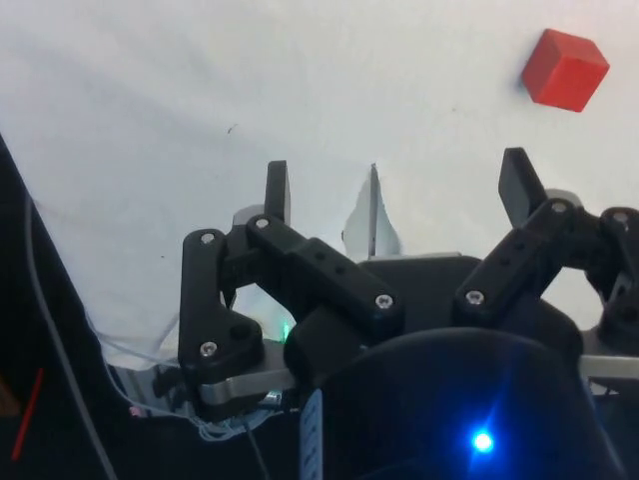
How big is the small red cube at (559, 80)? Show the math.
Physical size ~ 6.8 cm
Edges: (547, 104), (582, 38)
Size in the image = sqrt((582 - 547)**2 + (104 - 38)**2) = 75 px
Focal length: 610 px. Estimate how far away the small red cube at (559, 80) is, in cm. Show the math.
Depth = focal length * physical size / size in the image = 610 * 6.8 / 75 = 55.3 cm
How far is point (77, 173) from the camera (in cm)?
65.4
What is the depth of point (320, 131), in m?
0.626
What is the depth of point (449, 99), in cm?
60.6
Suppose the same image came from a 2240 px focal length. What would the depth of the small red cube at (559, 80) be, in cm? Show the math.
Depth = focal length * physical size / size in the image = 2240 * 6.8 / 75 = 203.1 cm
